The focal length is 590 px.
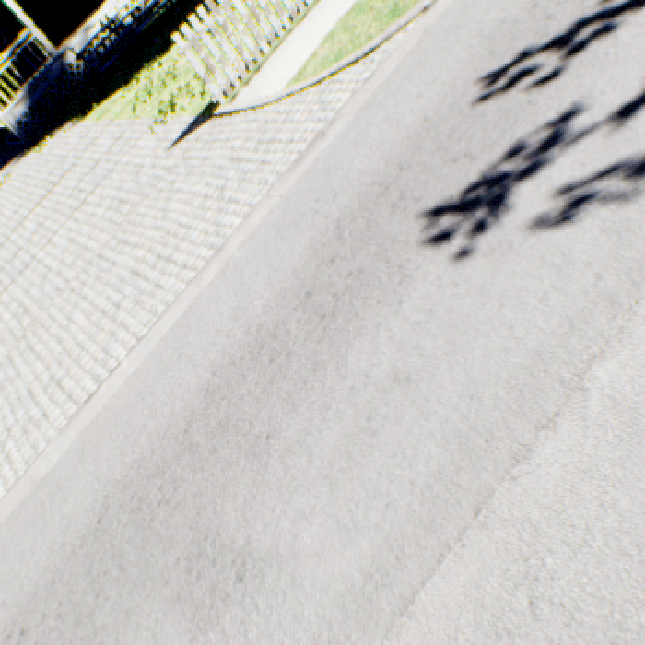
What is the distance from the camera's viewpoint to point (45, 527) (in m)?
5.52

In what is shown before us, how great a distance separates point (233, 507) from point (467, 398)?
194cm

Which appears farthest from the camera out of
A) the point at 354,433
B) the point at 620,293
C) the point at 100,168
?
the point at 100,168

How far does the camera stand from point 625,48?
17.9ft

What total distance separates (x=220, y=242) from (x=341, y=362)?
313 centimetres

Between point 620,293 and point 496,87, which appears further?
point 496,87

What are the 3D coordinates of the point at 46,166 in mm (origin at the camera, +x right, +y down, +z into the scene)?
(-7229, -3961, 15538)

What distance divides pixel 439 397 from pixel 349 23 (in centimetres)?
703

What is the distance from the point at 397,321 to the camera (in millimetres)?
4776

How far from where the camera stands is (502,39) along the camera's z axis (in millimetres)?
6687

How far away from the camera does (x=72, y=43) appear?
18.6 metres

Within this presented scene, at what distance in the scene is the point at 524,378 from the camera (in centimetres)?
384

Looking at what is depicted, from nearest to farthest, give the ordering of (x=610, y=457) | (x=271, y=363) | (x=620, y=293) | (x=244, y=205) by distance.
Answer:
(x=610, y=457)
(x=620, y=293)
(x=271, y=363)
(x=244, y=205)

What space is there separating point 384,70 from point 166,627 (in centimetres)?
673

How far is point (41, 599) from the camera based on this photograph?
486cm

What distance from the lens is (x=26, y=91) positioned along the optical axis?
18113 millimetres

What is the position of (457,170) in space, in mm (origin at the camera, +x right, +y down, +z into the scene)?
(1190, -1314, 5641)

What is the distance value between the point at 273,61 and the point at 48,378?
6.19 meters

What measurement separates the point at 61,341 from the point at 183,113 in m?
5.54

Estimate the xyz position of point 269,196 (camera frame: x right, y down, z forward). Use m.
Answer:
(-0.66, -1.46, 7.32)

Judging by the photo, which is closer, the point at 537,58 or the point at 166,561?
the point at 166,561

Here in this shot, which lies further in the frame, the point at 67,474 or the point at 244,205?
the point at 244,205

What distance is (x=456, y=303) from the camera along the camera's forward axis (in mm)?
4573
